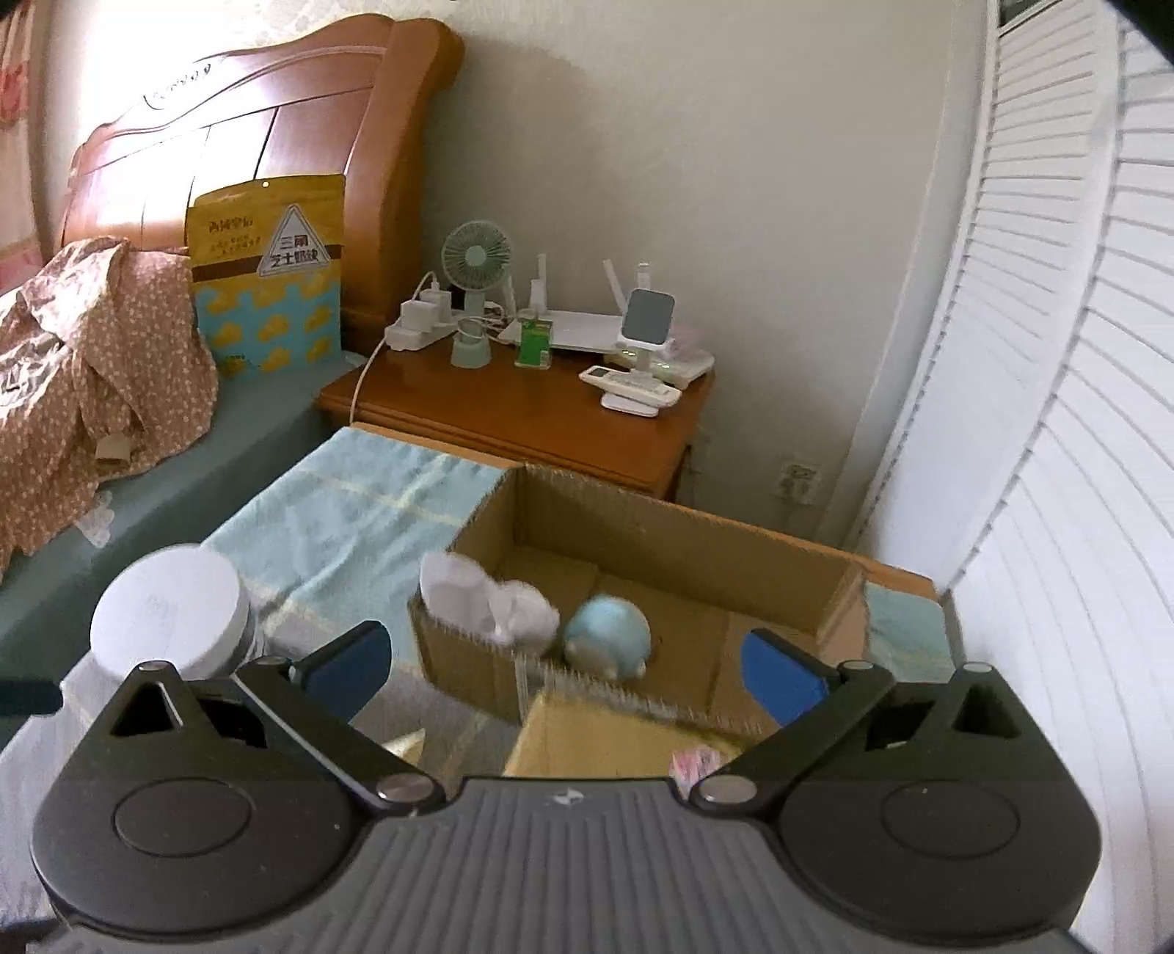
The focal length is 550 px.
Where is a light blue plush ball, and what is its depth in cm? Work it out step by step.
Location: (610, 635)
Opposite edges: (565, 624), (650, 652)
Span in the image = √((650 - 565)² + (652 - 624)²) = 89 px
Physical span ≈ 4.8 cm
Depth = focal length · physical span / span in the image = 550 · 4.8 / 89 = 29.7 cm
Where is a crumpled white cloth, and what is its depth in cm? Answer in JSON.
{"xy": [489, 599], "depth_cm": 25.9}
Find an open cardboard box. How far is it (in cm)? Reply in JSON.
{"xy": [661, 547], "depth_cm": 34.4}
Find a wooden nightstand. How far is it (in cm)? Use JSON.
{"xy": [514, 412], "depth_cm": 68.2}
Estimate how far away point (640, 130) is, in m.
0.722
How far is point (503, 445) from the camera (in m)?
0.621
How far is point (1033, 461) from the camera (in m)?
0.311
